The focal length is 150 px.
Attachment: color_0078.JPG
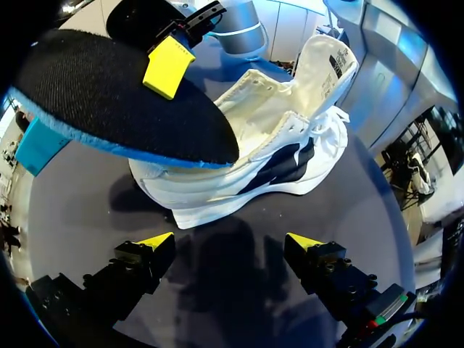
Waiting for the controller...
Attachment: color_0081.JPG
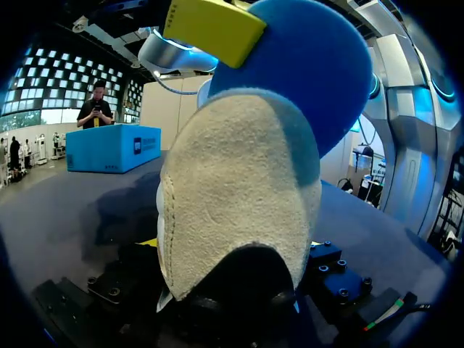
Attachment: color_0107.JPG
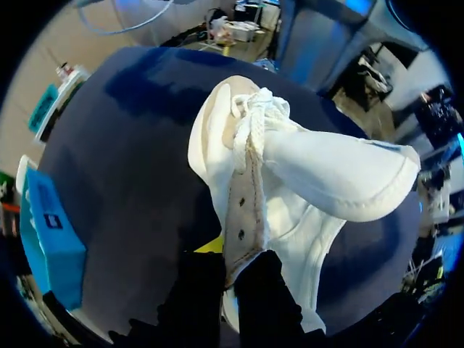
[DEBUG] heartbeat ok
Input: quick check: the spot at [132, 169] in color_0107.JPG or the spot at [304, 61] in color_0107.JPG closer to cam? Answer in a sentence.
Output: Depth-wise, of the spot at [132, 169] in color_0107.JPG and the spot at [304, 61] in color_0107.JPG, the nearer is the spot at [132, 169] in color_0107.JPG.
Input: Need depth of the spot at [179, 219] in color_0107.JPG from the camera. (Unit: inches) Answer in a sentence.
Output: Along the camera's viewing axis, the spot at [179, 219] in color_0107.JPG is 9.7 in out.
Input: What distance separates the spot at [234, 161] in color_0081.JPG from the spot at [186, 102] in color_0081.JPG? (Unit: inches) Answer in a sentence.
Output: Going straight from the spot at [234, 161] in color_0081.JPG to the spot at [186, 102] in color_0081.JPG covers 101.0 in.
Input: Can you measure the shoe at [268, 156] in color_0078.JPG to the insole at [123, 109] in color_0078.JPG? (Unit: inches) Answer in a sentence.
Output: distance from the shoe at [268, 156] in color_0078.JPG to the insole at [123, 109] in color_0078.JPG is roughly 3.7 in
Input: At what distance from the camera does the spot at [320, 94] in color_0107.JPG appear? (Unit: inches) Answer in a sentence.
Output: The range from the camera to the spot at [320, 94] in color_0107.JPG is 24.8 in.
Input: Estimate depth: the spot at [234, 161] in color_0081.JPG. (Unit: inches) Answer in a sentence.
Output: Measured from the camera, the spot at [234, 161] in color_0081.JPG is 2.1 in away.
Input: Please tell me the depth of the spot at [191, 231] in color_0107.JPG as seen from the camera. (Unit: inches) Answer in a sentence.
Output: The spot at [191, 231] in color_0107.JPG appears at a camera distance of 9.5 in.
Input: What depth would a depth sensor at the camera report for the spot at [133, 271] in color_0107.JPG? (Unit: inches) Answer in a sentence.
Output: Measured from the camera, the spot at [133, 271] in color_0107.JPG is 8.6 in away.
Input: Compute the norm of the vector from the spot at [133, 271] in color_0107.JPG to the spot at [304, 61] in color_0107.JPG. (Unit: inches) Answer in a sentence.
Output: The distance separating the spot at [133, 271] in color_0107.JPG and the spot at [304, 61] in color_0107.JPG is roughly 34.3 in.
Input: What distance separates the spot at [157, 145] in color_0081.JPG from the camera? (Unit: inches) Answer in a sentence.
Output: The depth of the spot at [157, 145] in color_0081.JPG is 25.5 in.
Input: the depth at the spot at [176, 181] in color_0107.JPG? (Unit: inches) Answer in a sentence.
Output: Seen from the camera, the spot at [176, 181] in color_0107.JPG lies at a depth of 10.3 in.
